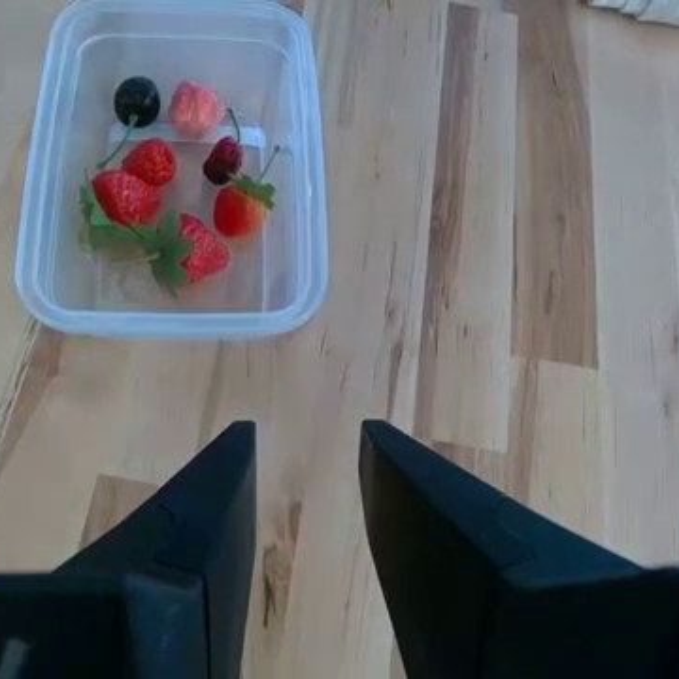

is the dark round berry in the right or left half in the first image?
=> left
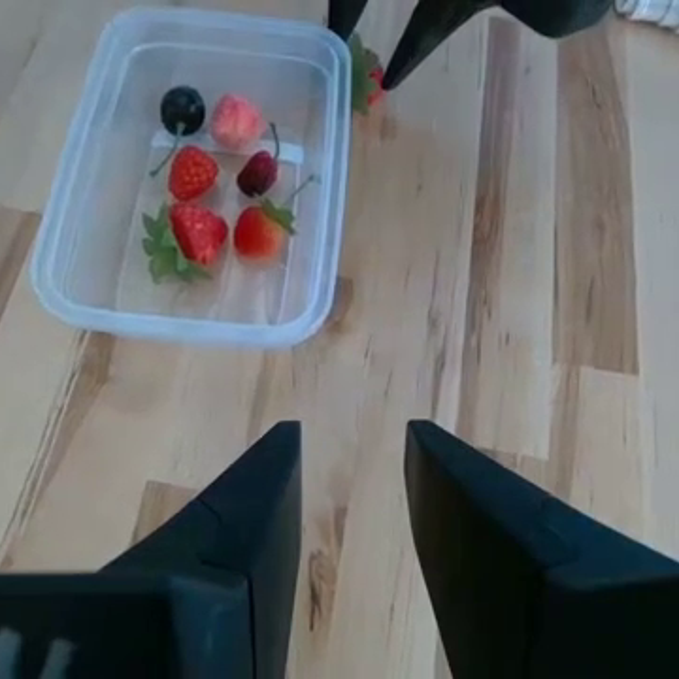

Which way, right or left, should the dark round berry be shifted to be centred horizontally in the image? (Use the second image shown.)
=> right
